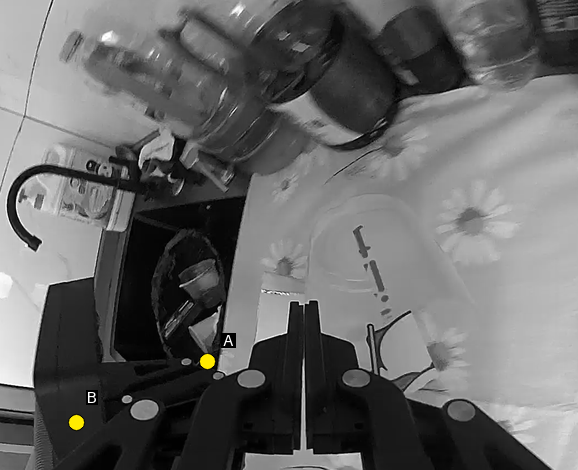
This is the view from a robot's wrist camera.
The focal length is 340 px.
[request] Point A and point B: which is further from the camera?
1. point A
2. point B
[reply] 1
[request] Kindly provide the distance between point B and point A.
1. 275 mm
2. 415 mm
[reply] 2
